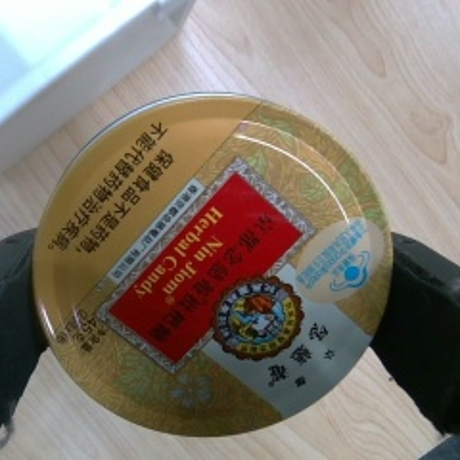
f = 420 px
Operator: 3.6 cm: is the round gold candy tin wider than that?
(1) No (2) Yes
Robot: (2)
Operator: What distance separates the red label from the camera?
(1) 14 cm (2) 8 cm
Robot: (2)
